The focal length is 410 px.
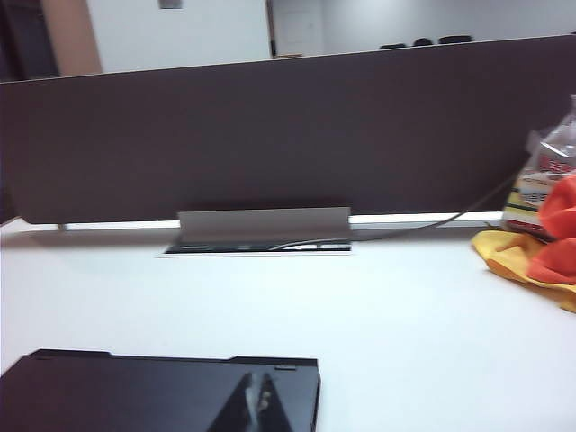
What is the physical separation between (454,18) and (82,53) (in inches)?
111.98

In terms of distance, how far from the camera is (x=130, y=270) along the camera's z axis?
0.75 meters

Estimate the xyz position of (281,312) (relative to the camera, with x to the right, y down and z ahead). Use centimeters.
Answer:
(-1.7, 14.0, 58.5)

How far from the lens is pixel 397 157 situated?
2.646 feet

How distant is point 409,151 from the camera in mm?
800

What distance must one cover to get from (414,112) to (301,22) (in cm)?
311.9

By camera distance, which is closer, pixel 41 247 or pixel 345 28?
pixel 41 247

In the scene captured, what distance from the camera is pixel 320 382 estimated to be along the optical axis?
0.45 meters

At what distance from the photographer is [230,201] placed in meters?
0.88

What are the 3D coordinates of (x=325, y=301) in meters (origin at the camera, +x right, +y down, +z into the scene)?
(0.048, 0.128, 0.607)

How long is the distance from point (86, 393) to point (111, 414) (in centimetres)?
4.8

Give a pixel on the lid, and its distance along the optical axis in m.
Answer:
(135, 392), 0.433 m

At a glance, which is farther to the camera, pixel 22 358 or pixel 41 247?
pixel 41 247

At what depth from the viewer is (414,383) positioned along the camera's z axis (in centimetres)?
44.1

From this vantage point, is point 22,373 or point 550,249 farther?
point 550,249

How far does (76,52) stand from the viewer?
9.016 ft

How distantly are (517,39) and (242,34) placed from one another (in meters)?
2.25

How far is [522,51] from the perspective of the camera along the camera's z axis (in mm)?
717
